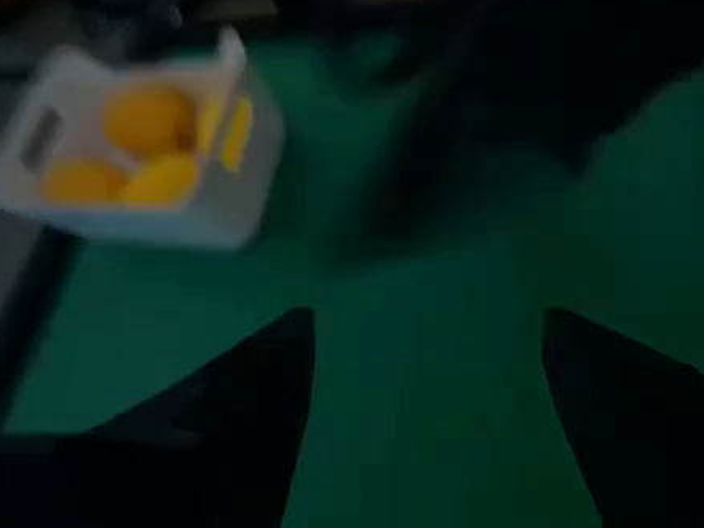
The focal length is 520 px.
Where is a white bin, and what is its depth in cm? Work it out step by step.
Pixel: (53, 131)
Endpoints: (10, 122), (282, 144)
Apparent size = √((282 − 10)² + (144 − 122)²) = 273 px
Real size ≈ 21.0 cm
Depth = focal length × real size ÷ apparent size = 520 × 21.0 ÷ 273 = 40.0 cm
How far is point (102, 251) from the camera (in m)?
0.42
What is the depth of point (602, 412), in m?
0.08
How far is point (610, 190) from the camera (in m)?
0.30
